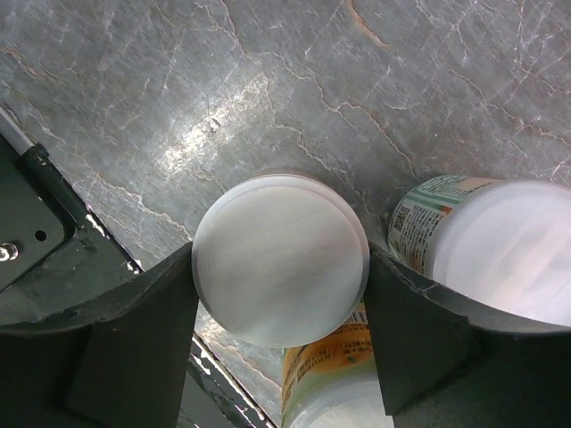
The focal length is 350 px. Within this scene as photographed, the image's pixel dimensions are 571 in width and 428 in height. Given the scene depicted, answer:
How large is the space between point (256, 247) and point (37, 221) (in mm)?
144

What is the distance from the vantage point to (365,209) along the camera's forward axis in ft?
0.644

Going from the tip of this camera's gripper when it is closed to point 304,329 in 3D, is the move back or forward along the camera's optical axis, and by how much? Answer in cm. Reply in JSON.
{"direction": "back", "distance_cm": 1.8}

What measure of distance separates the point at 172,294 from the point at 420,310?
0.238ft

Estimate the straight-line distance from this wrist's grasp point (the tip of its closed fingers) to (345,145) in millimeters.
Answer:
76

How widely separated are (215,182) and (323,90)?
77mm

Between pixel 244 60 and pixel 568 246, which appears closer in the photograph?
pixel 568 246

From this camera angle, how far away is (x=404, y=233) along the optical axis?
165 mm

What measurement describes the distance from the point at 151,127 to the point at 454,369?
0.180 metres

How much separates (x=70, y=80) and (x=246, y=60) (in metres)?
0.097

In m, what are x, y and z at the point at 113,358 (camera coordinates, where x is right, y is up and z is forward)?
(-0.036, -0.030, 0.071)

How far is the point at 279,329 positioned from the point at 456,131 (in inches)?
5.57

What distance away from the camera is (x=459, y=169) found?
0.191 m

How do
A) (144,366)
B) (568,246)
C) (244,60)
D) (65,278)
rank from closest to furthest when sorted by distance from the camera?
(144,366) → (568,246) → (244,60) → (65,278)

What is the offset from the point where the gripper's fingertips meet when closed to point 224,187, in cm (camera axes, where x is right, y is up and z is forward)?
(-3.2, 3.2, 4.6)

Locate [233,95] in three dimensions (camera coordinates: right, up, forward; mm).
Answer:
(-28, 64, 186)

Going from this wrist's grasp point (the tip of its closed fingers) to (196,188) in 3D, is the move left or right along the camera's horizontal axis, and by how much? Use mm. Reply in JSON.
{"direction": "left", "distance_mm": 48}

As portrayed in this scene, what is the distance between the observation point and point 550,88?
183 mm

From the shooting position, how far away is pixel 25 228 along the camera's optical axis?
19.2 cm

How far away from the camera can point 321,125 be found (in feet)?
0.618

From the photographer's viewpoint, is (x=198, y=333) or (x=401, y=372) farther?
(x=198, y=333)

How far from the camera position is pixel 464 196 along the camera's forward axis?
0.136m

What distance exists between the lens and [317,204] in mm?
121

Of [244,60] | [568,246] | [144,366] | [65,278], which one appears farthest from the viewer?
[65,278]

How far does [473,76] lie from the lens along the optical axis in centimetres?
18.2

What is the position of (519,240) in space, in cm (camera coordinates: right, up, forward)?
(8.5, -0.9, 12.6)

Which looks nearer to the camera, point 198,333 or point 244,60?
point 244,60
